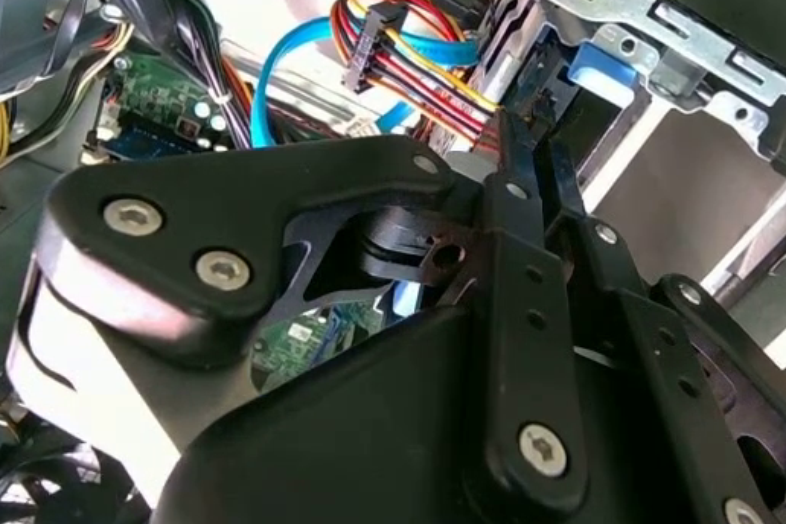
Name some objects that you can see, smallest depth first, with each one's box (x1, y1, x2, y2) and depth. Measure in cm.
blue plastic latch: [570, 43, 637, 108]; 14.6 cm
black cable connector: [344, 2, 408, 93]; 15.3 cm
black cable bundle: [11, 52, 99, 154]; 29.0 cm
green circuit board: [119, 53, 210, 140]; 30.4 cm
green circuit board: [253, 314, 329, 391]; 39.2 cm

